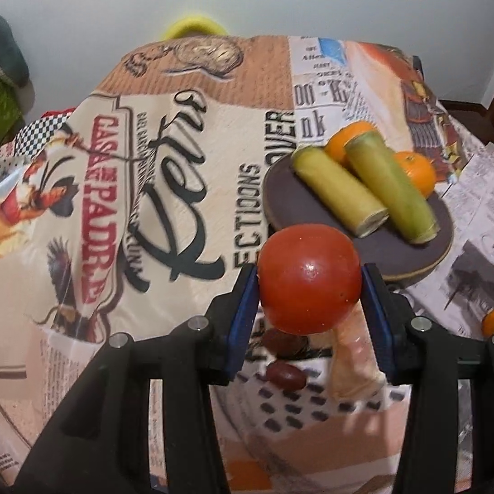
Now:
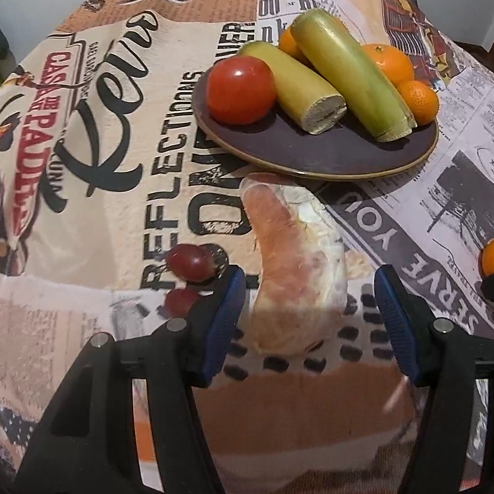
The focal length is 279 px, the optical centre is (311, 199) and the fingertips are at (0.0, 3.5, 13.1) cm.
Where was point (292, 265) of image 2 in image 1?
[359, 341]
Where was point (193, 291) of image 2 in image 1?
[286, 362]
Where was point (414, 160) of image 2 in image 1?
[438, 258]
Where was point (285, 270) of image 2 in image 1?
[354, 344]
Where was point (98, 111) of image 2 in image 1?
[167, 198]
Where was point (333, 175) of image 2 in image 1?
[381, 275]
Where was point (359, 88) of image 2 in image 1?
[400, 204]
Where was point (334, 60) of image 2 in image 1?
[381, 179]
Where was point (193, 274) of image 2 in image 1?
[285, 351]
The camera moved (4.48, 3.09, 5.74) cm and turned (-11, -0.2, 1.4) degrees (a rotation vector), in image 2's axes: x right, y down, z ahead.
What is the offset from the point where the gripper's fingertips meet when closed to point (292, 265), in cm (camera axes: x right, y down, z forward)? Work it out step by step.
Match in image 1: (359, 341)
Lens distortion: too large to triangulate
Depth by eye: about 13.2 cm
Right of the camera = (x - centre x) * depth / focal length = (292 - 311) * 13.2 / 279 = -0.9 cm
Down from the camera = (y - centre y) * depth / focal length = (265 - 199) * 13.2 / 279 = 3.1 cm
Offset = (right, down, depth) - fingertips = (-0.9, 3.1, 13.2) - (0.0, 3.5, 13.1) = (-0.9, -0.4, 0.1) cm
Would the fingertips close on that exact spot? yes
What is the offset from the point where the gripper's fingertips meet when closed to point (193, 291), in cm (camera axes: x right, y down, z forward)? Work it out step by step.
Match in image 1: (286, 362)
Lens distortion: too large to triangulate
Depth by eye: about 12.6 cm
Right of the camera: about -5.9 cm
Down from the camera: about 4.6 cm
Offset = (right, down, depth) - fingertips = (-5.9, 4.6, 12.6) - (0.0, 3.5, 13.1) = (-5.9, 1.1, -0.5) cm
Would the fingertips close on that exact spot? no
